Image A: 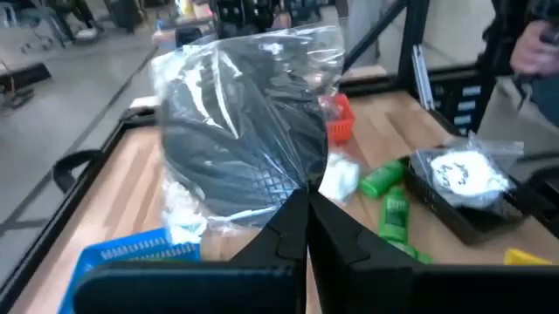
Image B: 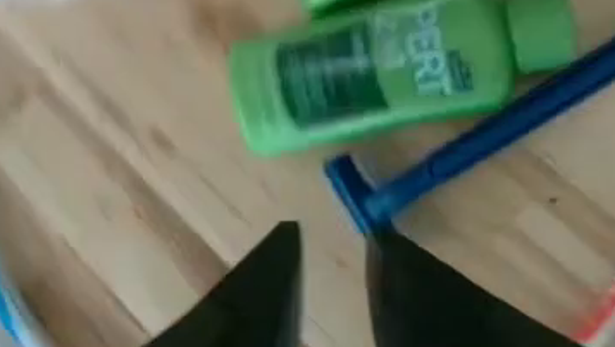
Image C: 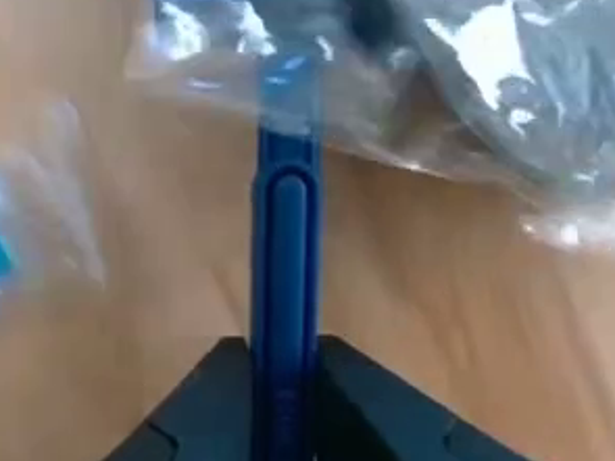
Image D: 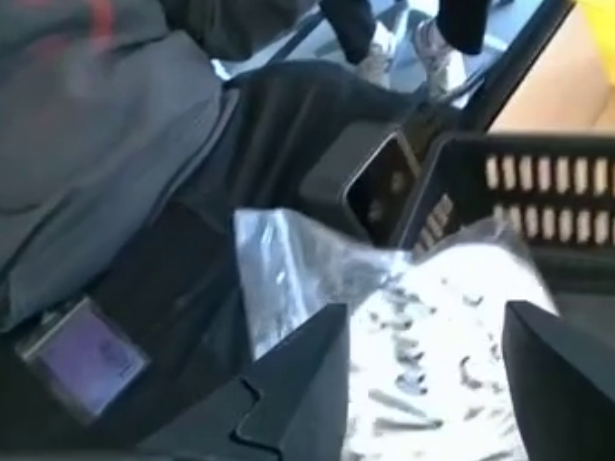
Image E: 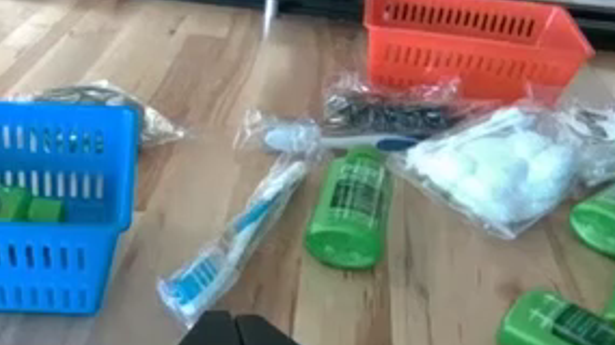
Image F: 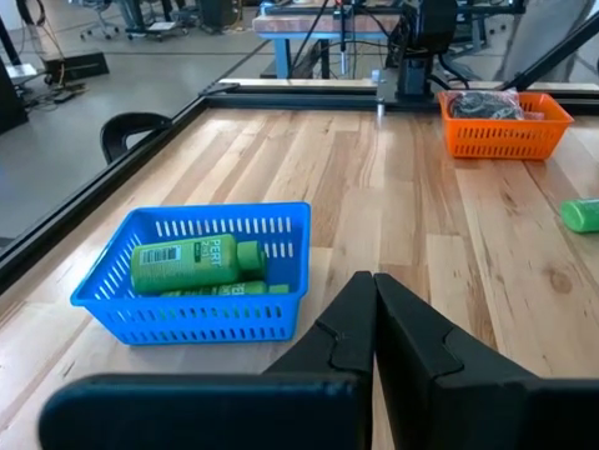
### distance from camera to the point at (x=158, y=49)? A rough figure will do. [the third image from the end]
around 22 in

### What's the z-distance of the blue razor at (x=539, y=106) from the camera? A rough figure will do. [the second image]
around 6 in

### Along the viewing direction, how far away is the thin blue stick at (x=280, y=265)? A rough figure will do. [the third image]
around 4 in

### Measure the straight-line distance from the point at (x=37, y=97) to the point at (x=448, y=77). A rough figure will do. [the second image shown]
around 7 in

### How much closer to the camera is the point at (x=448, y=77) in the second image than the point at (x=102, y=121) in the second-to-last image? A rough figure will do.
8 in

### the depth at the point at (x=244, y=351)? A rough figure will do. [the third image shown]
around 4 in

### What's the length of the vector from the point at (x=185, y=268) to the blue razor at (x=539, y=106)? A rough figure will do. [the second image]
around 5 in

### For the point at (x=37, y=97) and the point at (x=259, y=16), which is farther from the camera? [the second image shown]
the point at (x=37, y=97)

